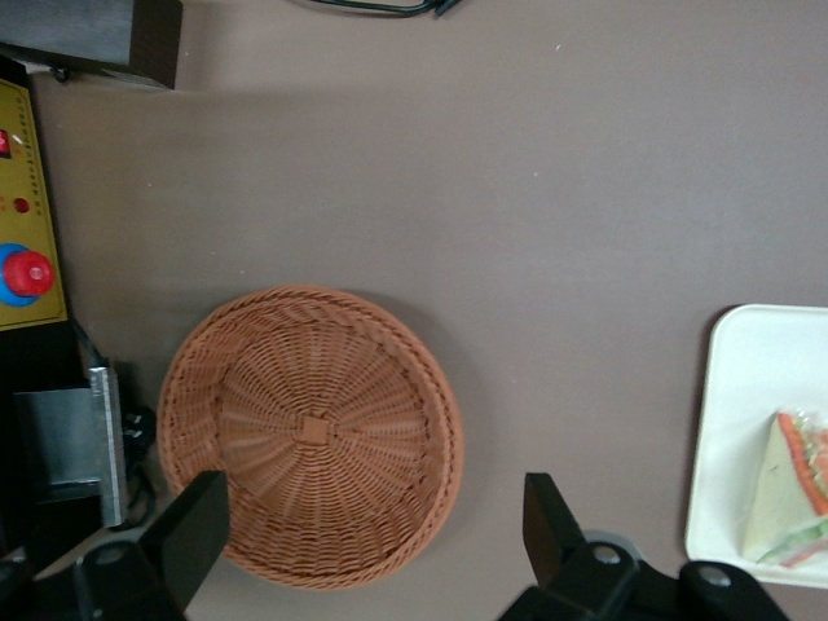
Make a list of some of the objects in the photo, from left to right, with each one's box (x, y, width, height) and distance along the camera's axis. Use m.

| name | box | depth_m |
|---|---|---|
| yellow control box | [0, 79, 67, 252] | 0.454 |
| black box | [0, 0, 182, 88] | 0.420 |
| brown wicker basket | [159, 287, 304, 302] | 0.497 |
| white rectangular tray | [686, 305, 142, 284] | 0.461 |
| wrapped sandwich | [743, 411, 85, 156] | 0.416 |

